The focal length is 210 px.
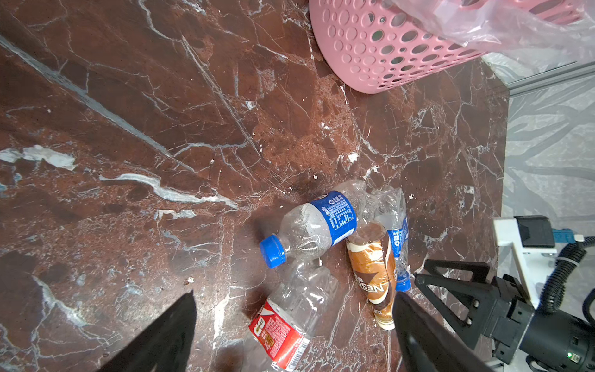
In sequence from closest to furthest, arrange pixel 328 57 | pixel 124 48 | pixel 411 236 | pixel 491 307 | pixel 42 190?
pixel 42 190
pixel 124 48
pixel 491 307
pixel 328 57
pixel 411 236

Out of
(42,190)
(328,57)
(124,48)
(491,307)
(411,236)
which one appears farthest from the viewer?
(411,236)

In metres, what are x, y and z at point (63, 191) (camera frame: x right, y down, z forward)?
(-0.199, 0.004, 0.177)

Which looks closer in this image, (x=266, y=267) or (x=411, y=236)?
(x=266, y=267)

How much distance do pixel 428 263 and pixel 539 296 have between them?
0.125m

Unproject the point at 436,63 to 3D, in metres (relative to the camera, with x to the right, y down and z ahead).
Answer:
(0.158, -0.130, 0.244)

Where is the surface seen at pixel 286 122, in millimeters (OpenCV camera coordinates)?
(-15, -77, 281)

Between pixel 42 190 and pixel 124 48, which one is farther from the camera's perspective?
pixel 124 48

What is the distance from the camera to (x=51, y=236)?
0.567ft

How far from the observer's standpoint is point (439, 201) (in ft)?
1.486

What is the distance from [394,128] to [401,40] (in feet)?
0.590

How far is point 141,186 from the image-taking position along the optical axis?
0.668 ft

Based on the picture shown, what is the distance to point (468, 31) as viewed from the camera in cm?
17.3

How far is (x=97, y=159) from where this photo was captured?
188 mm

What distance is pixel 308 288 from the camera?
0.746 ft

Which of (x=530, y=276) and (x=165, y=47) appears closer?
(x=165, y=47)

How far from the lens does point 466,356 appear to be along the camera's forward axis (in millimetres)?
62

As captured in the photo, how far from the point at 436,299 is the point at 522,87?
0.752m

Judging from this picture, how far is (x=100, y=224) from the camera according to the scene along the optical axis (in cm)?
18.8

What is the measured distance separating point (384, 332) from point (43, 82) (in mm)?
511

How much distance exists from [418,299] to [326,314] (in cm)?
21.8

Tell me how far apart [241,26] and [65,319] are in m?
0.320

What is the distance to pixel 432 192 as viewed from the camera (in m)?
0.442
